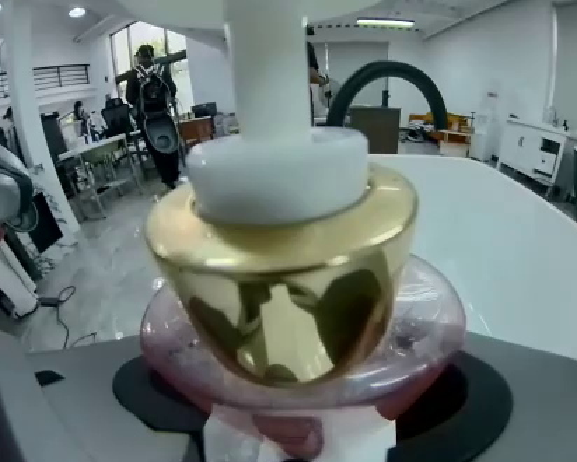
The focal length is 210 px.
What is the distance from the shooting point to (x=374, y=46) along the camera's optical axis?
3.972 meters

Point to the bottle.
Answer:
[279,289]

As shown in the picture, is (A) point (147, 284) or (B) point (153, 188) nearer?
(A) point (147, 284)

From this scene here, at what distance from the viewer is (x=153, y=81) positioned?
165.7 cm

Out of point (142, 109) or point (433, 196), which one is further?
point (142, 109)

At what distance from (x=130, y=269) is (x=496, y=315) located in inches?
75.41

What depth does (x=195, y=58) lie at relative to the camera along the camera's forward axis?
4.611 metres

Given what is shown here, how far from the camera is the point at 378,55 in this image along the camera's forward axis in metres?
4.071

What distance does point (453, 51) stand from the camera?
8.972 feet

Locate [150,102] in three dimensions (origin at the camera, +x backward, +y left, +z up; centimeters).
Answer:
(-175.3, 142.8, 125.3)

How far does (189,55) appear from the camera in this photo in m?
4.580

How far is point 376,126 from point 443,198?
126.5 centimetres

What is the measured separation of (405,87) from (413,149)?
8.016 ft

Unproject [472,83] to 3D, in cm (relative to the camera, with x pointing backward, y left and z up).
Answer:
(-250.5, -335.3, 270.7)

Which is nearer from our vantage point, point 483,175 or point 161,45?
point 483,175

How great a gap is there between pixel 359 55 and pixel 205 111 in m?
4.201

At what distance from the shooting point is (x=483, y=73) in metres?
2.165

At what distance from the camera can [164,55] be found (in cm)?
489.9
